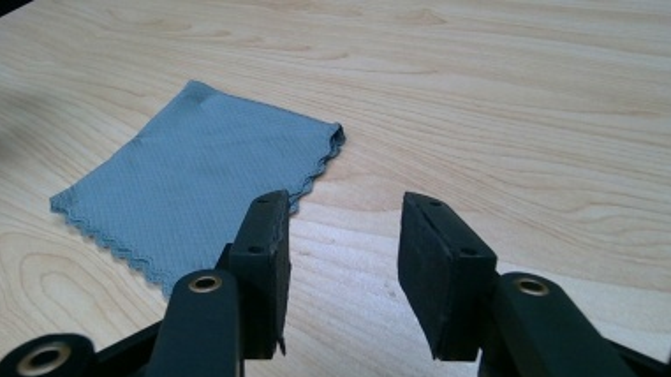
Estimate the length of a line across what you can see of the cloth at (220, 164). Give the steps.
Actual size ≈ 12.5 cm
Edges: (114, 254), (286, 109)
Size in the image = sqrt((286 - 114)^2 + (254 - 109)^2) = 225 px
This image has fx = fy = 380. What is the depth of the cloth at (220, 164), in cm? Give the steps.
Depth = focal length * actual size / size in the image = 380 * 12.5 / 225 = 21.1 cm
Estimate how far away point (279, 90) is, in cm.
25.7
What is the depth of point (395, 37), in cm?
27.5
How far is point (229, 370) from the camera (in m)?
0.05
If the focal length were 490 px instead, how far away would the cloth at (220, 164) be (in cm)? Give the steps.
Depth = focal length * actual size / size in the image = 490 * 12.5 / 225 = 27.2 cm
